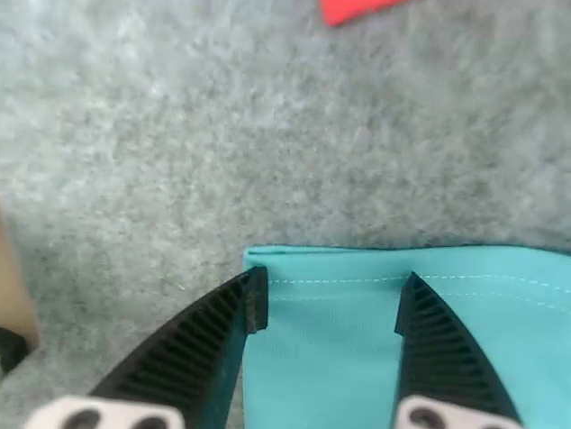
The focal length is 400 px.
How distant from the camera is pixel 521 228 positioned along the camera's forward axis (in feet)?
0.39

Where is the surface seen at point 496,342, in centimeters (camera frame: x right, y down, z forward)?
(6.6, 4.0, 12.6)

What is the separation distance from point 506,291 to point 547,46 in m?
0.07

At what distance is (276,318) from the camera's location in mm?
125

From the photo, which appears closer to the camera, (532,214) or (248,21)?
(248,21)

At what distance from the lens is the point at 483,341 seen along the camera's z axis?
0.412 feet

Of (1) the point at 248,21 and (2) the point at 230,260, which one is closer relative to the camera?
(1) the point at 248,21

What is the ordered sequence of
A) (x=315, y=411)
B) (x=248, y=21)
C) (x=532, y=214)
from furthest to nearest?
1. (x=315, y=411)
2. (x=532, y=214)
3. (x=248, y=21)

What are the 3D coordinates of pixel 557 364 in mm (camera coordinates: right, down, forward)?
(87, 48, 128)

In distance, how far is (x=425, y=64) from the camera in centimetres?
10.1

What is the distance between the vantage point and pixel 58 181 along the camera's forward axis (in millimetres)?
111

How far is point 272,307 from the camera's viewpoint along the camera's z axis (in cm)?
12.4

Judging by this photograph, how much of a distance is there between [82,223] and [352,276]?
7.9 centimetres

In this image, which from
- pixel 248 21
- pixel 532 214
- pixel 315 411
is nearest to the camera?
pixel 248 21

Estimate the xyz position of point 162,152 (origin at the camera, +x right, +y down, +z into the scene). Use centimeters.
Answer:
(-3.3, -1.6, 10.9)

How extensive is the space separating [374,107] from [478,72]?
0.089ft

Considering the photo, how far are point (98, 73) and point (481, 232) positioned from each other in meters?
0.11

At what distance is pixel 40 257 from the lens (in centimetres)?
11.9

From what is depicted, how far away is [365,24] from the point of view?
9.8 cm

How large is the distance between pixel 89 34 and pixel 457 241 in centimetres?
11.3

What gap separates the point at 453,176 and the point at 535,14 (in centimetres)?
4.3

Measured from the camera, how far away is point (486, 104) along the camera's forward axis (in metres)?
0.10
